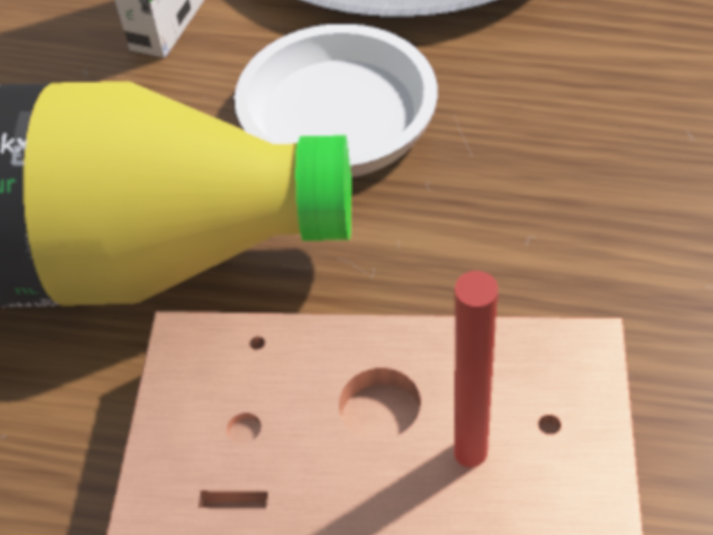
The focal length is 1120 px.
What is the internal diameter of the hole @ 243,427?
9 millimetres

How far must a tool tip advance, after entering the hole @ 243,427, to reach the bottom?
3 millimetres

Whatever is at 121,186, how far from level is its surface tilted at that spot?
44 degrees

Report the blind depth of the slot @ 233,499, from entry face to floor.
6 millimetres

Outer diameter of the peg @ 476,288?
9 millimetres

